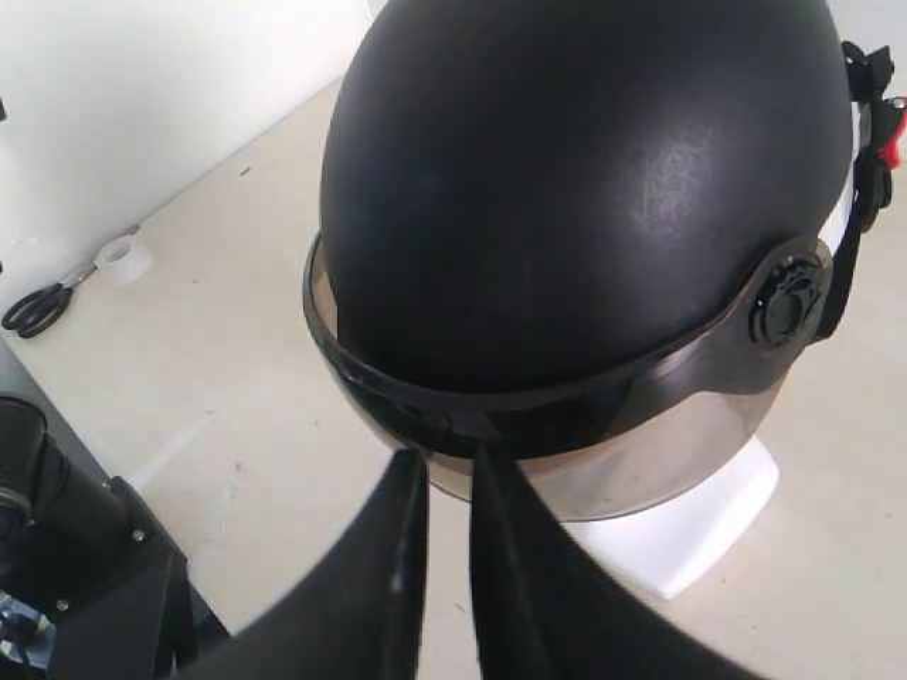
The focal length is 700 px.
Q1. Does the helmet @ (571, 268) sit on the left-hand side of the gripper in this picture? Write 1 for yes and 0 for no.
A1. 0

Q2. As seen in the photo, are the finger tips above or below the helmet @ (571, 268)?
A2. below

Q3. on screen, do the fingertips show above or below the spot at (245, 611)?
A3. above

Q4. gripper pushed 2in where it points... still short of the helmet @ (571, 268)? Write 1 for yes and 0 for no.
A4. 1

